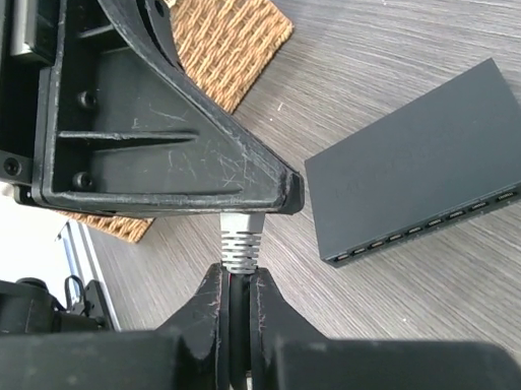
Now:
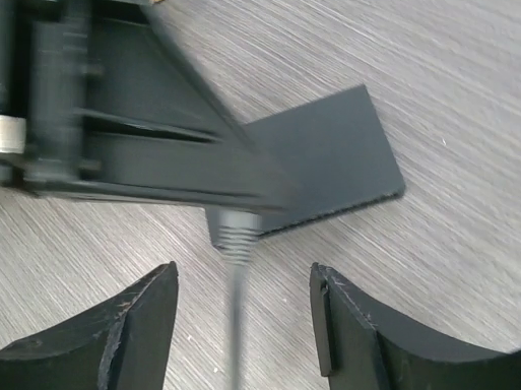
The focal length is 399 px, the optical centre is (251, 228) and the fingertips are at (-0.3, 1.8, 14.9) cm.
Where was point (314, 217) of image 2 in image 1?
[434, 222]
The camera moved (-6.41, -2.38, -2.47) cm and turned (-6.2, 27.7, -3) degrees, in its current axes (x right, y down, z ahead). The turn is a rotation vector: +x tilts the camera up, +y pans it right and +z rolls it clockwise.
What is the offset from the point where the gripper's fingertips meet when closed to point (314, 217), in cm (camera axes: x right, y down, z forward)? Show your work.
In image 1: (434, 222)
Lens distortion: small
Without the rotation = (434, 222) rotated by (6.2, -27.7, 3) degrees = (231, 184)
Shift in x = 231 - 314 = -83 px
Pixels from centre = 231 - 251 = -20 px
Depth = (focal length * move right - pixels from centre * move ahead) / shift = (399 * (-6.41) - (-20) * (-2.47)) / (-83) = (-2557.59 - 49.4) / (-83) = -2606.99 / (-83) = 31.4 cm
Right of the camera = (x - centre x) * depth / focal length = (314 - 251) * 31.4 / 399 = 5.0 cm
Down from the camera = (y - centre y) * depth / focal length = (217 - 228) * 31.4 / 399 = -0.9 cm
Offset = (right, down, depth) - fingertips = (5.0, -0.9, 31.4) - (-0.3, 1.8, 14.9) = (5.3, -2.7, 16.5) cm
Is that point where the fingertips would close? no
